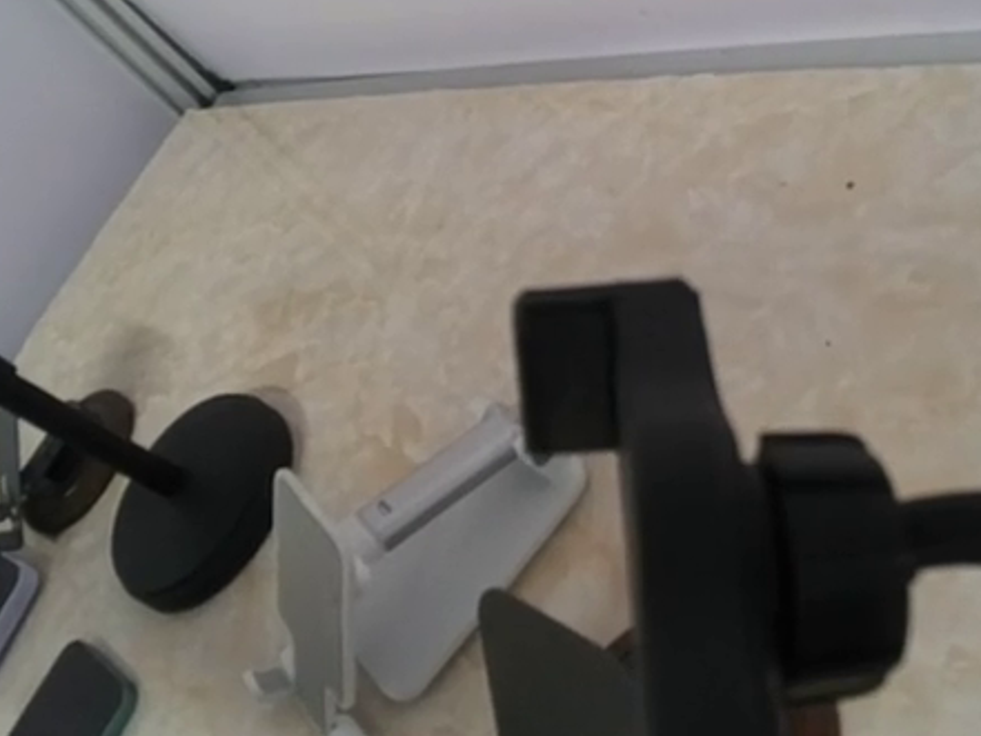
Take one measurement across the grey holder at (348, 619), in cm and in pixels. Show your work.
Real span ≈ 8.7 cm
Opposite edges: (276, 482), (468, 634)
Span in the image = sqrt((468 - 276)^2 + (634 - 482)^2) = 245 px
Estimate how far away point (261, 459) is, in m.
0.502
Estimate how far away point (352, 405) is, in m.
0.512
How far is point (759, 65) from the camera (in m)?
0.521
